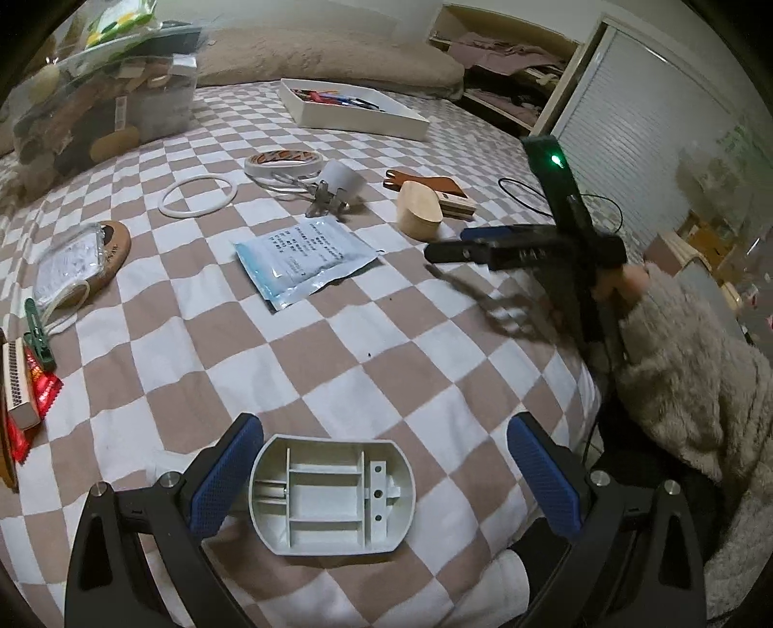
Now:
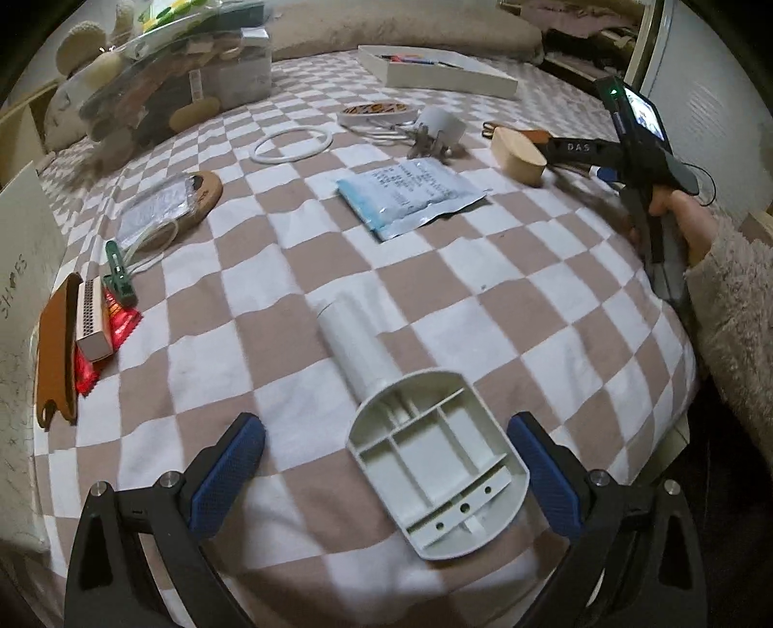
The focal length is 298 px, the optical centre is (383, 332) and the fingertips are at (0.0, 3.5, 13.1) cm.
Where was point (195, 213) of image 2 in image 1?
[105, 273]
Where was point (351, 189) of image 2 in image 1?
[249, 254]
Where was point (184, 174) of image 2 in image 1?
[96, 223]
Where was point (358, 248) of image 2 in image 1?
[253, 320]
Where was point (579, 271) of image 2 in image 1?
[466, 327]
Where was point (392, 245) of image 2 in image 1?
[284, 315]
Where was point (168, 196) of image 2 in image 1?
[81, 251]
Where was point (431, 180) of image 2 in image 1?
[325, 243]
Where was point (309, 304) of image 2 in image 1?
[210, 380]
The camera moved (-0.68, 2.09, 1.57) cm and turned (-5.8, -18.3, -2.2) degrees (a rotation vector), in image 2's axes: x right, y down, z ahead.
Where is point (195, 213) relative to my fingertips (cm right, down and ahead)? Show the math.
In image 1: (105, 273)
Lens distortion: too large to triangulate
Depth ≈ 16.8 cm
Right of the camera ≈ -13.3 cm
Down from the camera ≈ -8.4 cm
Offset = (right, down, depth) − fingertips = (-13.3, -8.4, 16.8) − (0.0, 3.5, 13.1) = (-13.3, -11.9, 3.7) cm
Between the fingers? no
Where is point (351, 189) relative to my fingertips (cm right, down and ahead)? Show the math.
In image 1: (249, 254)
Lens distortion: too large to triangulate
Depth ≈ 18.3 cm
Right of the camera ≈ -2.1 cm
Down from the camera ≈ -9.6 cm
Offset = (right, down, depth) − fingertips = (-2.1, -9.6, 18.3) − (0.0, 3.5, 13.1) = (-2.1, -13.1, 5.2) cm
Between the fingers? no
